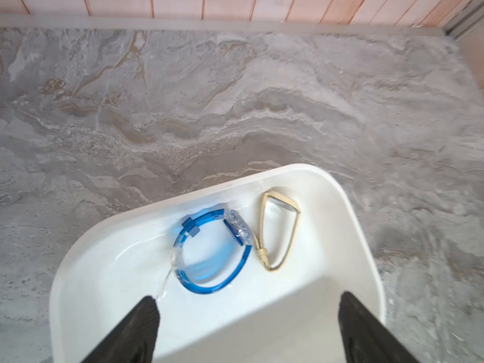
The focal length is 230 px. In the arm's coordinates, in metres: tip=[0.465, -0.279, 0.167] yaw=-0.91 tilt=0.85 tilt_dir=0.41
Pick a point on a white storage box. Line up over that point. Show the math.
White storage box: at (335, 246)
Going straight down, the gripper lands at: (208, 279)
Error right in the picture ~ 0.120 m
Error up in the picture ~ 0.027 m
Picture right, in the arm's axes = (cos(yaw), sin(yaw)) = (cos(-0.91), sin(-0.91)) = (0.614, -0.790)
Picture up, in the arm's axes = (-sin(yaw), cos(yaw)) = (0.790, 0.614)
Move = error right * picture right + error up * picture up = 0.120 * (0.614, -0.790) + 0.027 * (0.790, 0.614) = (0.095, -0.078) m
Goal = tip + move = (0.465, -0.279) + (0.095, -0.078) = (0.560, -0.357) m
Length of the move = sqrt(0.095**2 + (-0.078)**2) = 0.123 m
Lined up before the move (within 0.02 m)? 0.123 >= 0.02, so no
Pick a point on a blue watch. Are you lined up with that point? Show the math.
Blue watch: at (238, 230)
Going straight down, the gripper lands at: (208, 279)
Error right in the picture ~ 0.021 m
Error up in the picture ~ 0.039 m
Picture right, in the arm's axes = (cos(yaw), sin(yaw)) = (cos(-0.91), sin(-0.91)) = (0.614, -0.790)
Picture up, in the arm's axes = (-sin(yaw), cos(yaw)) = (0.790, 0.614)
Move = error right * picture right + error up * picture up = 0.021 * (0.614, -0.790) + 0.039 * (0.790, 0.614) = (0.044, 0.007) m
Goal = tip + move = (0.465, -0.279) + (0.044, 0.007) = (0.509, -0.272) m
Length of the move = sqrt(0.044**2 + 0.007**2) = 0.045 m
Lined up (within 0.02 m)? 0.045 >= 0.02, so no
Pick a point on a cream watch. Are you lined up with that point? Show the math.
Cream watch: at (281, 203)
Going straight down, the gripper lands at: (208, 279)
Error right in the picture ~ 0.067 m
Error up in the picture ~ 0.066 m
Picture right, in the arm's axes = (cos(yaw), sin(yaw)) = (cos(-0.91), sin(-0.91)) = (0.614, -0.790)
Picture up, in the arm's axes = (-sin(yaw), cos(yaw)) = (0.790, 0.614)
Move = error right * picture right + error up * picture up = 0.067 * (0.614, -0.790) + 0.066 * (0.790, 0.614) = (0.093, -0.012) m
Goal = tip + move = (0.465, -0.279) + (0.093, -0.012) = (0.558, -0.291) m
Length of the move = sqrt(0.093**2 + (-0.012)**2) = 0.094 m
Lined up (within 0.02 m)? 0.094 >= 0.02, so no
